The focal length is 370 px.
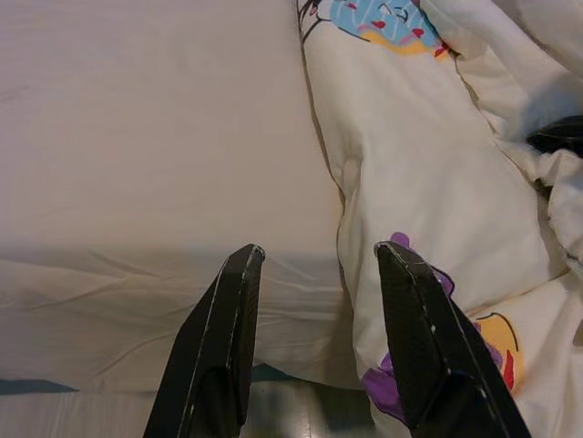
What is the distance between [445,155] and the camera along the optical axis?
0.27 m

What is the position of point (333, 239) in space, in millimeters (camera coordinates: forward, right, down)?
(258, 26, 14)

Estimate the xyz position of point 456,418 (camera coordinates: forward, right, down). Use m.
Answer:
(0.069, 0.030, 0.037)

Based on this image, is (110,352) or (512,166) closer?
(512,166)

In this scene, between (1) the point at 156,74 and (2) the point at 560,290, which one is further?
(1) the point at 156,74

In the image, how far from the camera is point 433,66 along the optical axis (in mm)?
331

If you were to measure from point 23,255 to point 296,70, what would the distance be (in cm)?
26.3

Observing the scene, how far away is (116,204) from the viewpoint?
0.26m

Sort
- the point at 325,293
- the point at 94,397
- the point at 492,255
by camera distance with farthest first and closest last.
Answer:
the point at 94,397, the point at 325,293, the point at 492,255

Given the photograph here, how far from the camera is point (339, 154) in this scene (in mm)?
276

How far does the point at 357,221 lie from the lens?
23.9 cm

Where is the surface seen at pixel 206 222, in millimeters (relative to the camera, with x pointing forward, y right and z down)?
(258, -61, 2)

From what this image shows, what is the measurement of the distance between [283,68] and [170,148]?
0.14 metres

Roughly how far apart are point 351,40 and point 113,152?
0.713 feet

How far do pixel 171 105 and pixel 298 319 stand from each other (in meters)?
0.21

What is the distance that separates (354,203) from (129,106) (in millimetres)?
209

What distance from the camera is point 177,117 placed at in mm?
309

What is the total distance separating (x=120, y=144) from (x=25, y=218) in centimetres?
8.3

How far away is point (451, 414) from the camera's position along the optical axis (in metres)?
0.07

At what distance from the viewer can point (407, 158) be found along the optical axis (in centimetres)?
25.5

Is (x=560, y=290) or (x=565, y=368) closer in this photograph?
(x=565, y=368)

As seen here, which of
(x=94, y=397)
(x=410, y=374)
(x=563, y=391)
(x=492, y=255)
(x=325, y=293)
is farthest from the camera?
(x=94, y=397)

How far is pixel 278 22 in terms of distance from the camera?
0.40 metres
